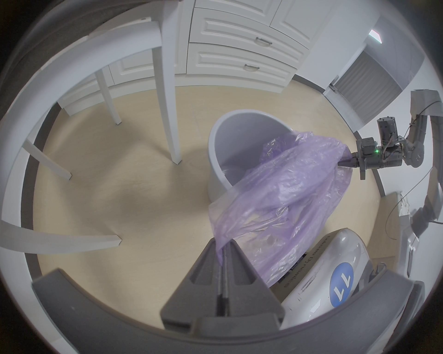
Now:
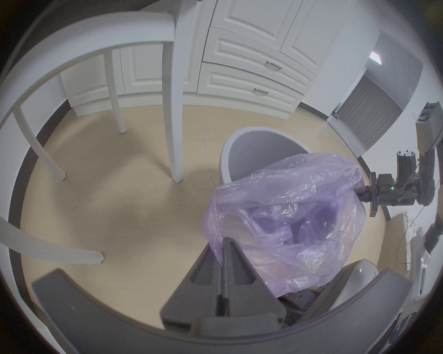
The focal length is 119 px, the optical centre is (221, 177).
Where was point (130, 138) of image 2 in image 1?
[126, 127]
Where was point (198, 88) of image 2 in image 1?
[187, 68]
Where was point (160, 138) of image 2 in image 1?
[156, 124]
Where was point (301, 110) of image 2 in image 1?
[296, 82]
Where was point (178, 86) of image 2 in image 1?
[170, 81]
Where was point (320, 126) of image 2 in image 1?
[316, 99]
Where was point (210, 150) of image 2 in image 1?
[204, 130]
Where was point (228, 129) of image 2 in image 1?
[221, 108]
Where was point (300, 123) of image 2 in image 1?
[295, 97]
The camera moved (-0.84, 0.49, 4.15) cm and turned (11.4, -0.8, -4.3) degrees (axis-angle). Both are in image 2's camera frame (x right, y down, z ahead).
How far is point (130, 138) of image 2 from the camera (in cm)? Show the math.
Match in image 1: (126, 127)
Lens distortion: too large to triangulate
Depth by eye ≈ 41.6 cm
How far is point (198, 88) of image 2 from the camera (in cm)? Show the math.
Match in image 1: (187, 68)
Lens distortion: too large to triangulate
Depth by eye ≈ 56.5 cm
